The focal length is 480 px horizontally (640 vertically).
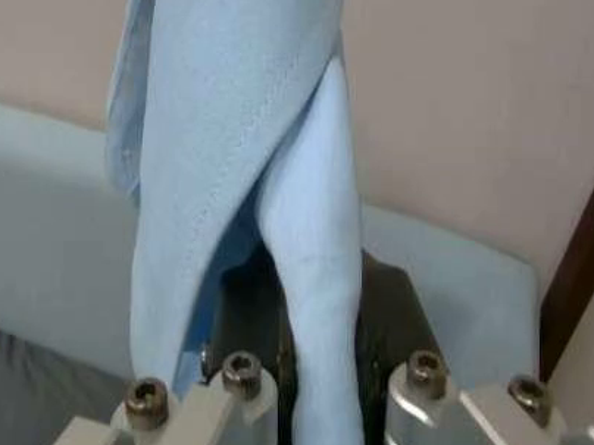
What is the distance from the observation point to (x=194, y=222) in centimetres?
12.7

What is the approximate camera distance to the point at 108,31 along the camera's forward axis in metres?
0.741

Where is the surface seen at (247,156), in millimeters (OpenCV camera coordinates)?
(-13, -12, 121)

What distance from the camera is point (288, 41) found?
4.65 inches

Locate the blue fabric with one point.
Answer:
[306,295]

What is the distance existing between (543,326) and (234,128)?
74.8 centimetres

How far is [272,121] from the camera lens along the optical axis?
119mm

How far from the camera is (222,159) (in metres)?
0.123

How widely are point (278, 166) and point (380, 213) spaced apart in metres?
0.673

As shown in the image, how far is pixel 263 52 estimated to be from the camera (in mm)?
118

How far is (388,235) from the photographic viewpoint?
0.767 meters

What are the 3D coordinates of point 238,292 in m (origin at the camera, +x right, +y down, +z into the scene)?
(-0.014, 0.013, 0.117)

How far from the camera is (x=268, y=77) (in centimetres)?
11.9
